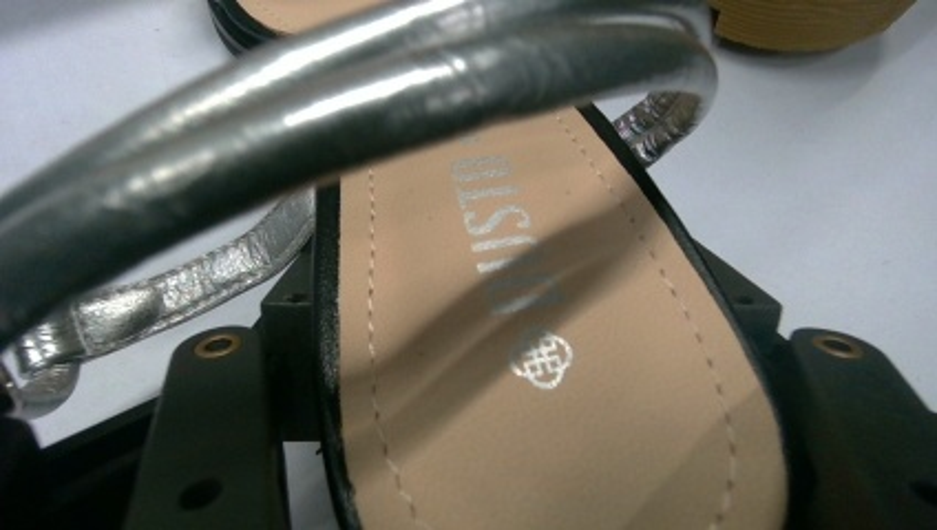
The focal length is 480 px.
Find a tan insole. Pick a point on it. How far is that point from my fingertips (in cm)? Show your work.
Where the fingertips would meet: at (512, 292), depth ≈ 11.2 cm
Tan insole: at (555, 403), depth ≈ 4.9 cm
Forward = object depth − fingertip depth = 4.9 − 11.2 = -6.3 cm
Right of the fingertips ≈ -0.1 cm
Down from the fingertips ≈ 0.8 cm
Total distance = √(forward² + right² + down²) = √((-6.3)² + (-0.1)² + 0.8²) = 6.4 cm
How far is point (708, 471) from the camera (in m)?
0.046
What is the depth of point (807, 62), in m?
0.159
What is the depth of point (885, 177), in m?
0.139
